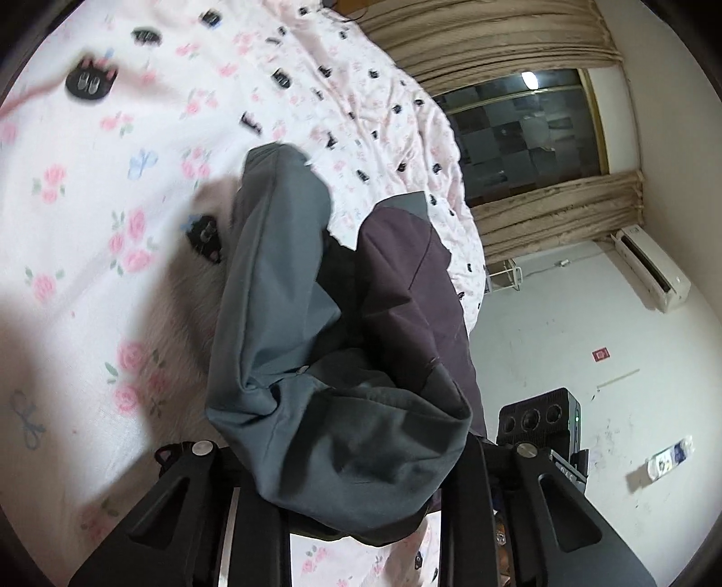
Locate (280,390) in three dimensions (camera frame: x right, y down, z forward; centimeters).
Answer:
(-2.2, 2.2, 6.9)

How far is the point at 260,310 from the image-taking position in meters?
0.07

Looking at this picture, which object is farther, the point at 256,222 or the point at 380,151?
the point at 380,151

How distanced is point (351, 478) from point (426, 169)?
797 mm

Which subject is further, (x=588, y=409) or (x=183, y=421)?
(x=588, y=409)

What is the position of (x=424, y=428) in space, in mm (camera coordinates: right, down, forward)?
(17, 33, 68)

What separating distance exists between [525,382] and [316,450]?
6.042 ft

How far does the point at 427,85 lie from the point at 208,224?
192.5 centimetres

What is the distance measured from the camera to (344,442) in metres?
0.06

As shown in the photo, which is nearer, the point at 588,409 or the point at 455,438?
the point at 455,438

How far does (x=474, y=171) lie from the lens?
1.83 meters

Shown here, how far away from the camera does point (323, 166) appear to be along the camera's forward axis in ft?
1.00

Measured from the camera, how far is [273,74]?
23.5 centimetres

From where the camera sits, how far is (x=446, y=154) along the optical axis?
0.70 meters

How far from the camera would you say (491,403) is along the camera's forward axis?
154.0 cm

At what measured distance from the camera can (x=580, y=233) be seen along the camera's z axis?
5.826 ft

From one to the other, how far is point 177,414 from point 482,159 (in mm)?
2248
